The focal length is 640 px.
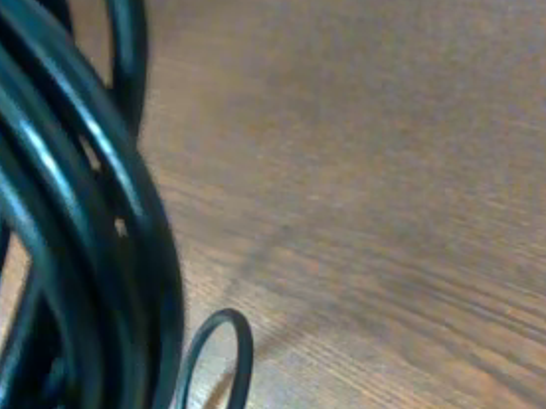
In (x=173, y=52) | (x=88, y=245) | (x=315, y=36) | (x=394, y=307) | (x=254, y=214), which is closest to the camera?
(x=88, y=245)

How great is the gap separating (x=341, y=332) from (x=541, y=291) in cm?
8.2

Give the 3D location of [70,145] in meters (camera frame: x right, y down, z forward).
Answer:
(-0.027, -0.008, 0.085)

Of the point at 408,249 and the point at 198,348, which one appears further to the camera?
the point at 198,348

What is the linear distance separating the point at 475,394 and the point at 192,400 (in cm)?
13.2

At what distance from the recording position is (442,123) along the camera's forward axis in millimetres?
290

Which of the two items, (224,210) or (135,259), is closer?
(135,259)

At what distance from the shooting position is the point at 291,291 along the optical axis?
298 millimetres

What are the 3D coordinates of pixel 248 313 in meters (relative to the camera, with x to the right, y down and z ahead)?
(-0.012, 0.052, 0.306)

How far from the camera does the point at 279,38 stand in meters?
0.360

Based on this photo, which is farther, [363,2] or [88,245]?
[363,2]

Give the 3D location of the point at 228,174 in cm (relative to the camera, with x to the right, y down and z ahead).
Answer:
(-2.4, -1.6, 34.3)

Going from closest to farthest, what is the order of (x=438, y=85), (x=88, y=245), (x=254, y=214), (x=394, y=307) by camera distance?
(x=88, y=245) < (x=394, y=307) < (x=438, y=85) < (x=254, y=214)

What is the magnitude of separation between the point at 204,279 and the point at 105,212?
0.242 meters

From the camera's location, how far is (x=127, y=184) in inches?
3.51

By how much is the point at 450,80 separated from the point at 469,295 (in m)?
0.100

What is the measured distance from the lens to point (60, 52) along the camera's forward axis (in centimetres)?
8.5

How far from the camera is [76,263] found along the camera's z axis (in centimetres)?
8.8

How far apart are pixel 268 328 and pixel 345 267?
0.152 feet

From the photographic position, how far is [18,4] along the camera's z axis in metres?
0.084

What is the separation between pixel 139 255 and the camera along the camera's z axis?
0.304ft

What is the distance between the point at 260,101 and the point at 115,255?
0.885ft

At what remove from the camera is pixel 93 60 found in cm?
44.6
